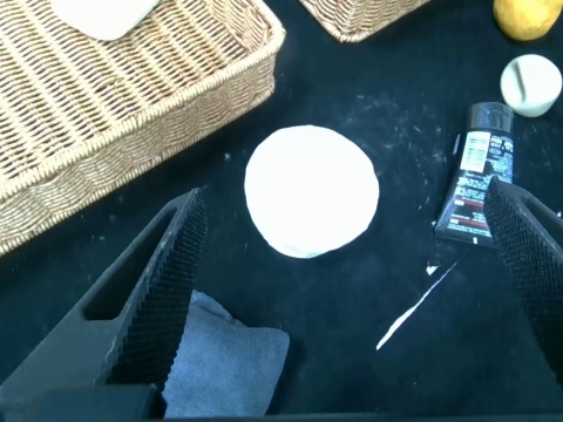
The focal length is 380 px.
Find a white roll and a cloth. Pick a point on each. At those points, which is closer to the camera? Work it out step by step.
White roll: pixel (312, 183), depth ≈ 29.1 cm
Cloth: pixel (229, 363), depth ≈ 23.0 cm
Comparison: 23.0 < 29.1
Answer: cloth
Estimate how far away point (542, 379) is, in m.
0.308
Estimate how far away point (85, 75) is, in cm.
31.7
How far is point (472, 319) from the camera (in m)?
0.316
